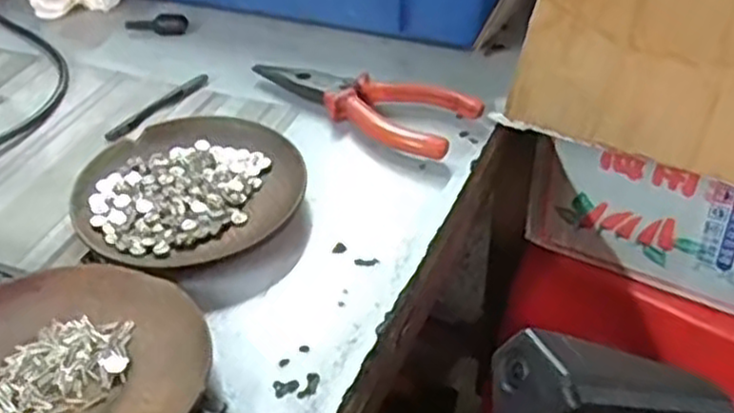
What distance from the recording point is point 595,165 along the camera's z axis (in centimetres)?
48.2

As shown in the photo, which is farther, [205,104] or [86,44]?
[86,44]

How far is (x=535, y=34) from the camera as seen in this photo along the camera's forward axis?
42.3 centimetres

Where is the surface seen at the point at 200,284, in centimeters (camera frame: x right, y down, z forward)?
(-7.6, 3.5, 34.9)

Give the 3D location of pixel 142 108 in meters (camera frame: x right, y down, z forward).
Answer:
(-0.138, -0.060, 0.469)

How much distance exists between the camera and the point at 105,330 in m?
0.32

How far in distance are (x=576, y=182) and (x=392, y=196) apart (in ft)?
0.51

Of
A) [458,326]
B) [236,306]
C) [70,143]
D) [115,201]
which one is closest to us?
[236,306]

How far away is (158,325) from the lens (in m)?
0.32

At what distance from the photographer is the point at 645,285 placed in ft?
1.73

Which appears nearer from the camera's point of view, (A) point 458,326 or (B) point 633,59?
(B) point 633,59

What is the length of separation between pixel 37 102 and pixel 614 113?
0.35 meters

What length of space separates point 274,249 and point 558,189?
0.749 ft

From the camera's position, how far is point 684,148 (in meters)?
0.39

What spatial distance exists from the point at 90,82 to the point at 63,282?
7.81 inches

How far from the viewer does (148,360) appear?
0.31 meters

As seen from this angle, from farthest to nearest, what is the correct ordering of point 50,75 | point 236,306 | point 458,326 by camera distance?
1. point 458,326
2. point 50,75
3. point 236,306

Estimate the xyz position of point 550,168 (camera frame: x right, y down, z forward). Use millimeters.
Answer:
(123, -25, 508)

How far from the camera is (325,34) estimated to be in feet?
1.74

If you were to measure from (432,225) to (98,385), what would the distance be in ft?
0.56

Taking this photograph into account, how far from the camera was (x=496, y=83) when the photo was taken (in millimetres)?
498

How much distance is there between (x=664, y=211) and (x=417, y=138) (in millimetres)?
172

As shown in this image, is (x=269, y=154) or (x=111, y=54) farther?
(x=111, y=54)
